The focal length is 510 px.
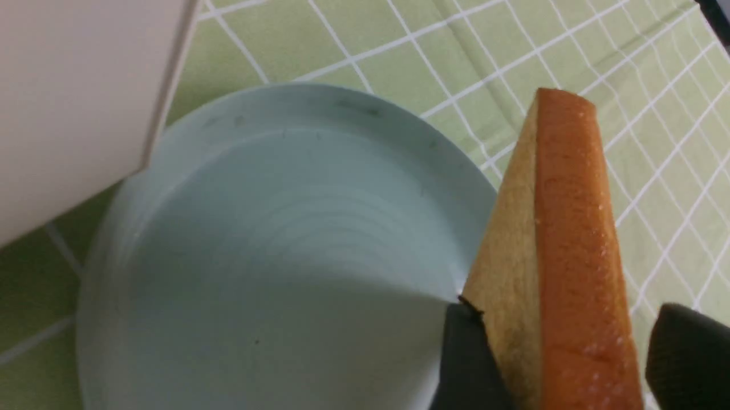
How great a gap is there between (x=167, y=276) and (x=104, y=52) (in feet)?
0.32

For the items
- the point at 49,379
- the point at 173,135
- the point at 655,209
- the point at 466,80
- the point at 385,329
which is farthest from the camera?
the point at 655,209

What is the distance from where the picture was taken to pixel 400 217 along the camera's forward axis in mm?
235

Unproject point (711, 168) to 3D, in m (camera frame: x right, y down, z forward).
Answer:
(0.284, -0.036, 0.428)

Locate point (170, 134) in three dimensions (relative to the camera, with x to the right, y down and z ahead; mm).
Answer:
(-65, -26, 171)

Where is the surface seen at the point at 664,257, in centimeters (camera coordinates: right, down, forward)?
(19.9, 3.1, 34.8)

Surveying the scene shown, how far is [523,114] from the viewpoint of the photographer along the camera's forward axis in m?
0.31

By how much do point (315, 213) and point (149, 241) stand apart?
0.07 m

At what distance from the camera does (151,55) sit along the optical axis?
0.10 m

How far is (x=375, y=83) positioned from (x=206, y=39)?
8.3 cm

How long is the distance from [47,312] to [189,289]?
0.135 ft

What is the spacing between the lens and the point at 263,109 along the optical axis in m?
0.20

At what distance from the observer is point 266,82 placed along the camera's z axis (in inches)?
8.76

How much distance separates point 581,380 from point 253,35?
0.20m

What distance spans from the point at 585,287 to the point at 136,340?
132 mm

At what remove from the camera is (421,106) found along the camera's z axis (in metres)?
0.27

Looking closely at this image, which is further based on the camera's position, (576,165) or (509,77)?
(509,77)

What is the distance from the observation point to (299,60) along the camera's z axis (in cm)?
23.6

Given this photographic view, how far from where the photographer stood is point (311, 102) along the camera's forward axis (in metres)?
0.21

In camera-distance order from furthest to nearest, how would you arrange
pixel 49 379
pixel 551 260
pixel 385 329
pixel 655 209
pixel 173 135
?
1. pixel 655 209
2. pixel 385 329
3. pixel 173 135
4. pixel 49 379
5. pixel 551 260

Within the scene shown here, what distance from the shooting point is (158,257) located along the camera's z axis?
0.17 meters

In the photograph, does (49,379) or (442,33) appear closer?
(49,379)

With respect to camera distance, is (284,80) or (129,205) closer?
(129,205)
